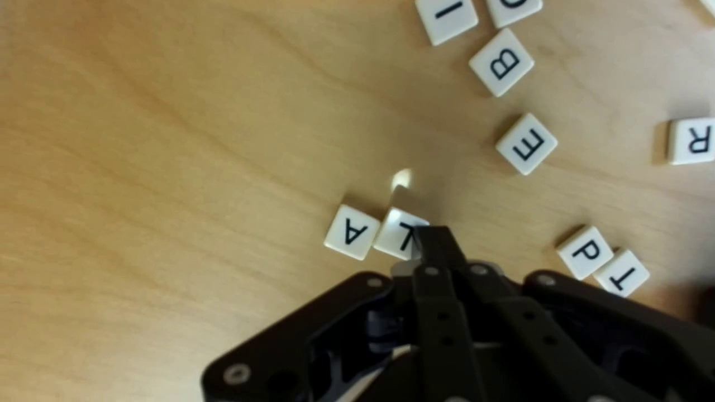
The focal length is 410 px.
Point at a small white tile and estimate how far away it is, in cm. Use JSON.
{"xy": [503, 62], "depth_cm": 15.7}
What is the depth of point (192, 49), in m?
0.15
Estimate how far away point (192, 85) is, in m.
0.16
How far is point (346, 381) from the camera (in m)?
0.11
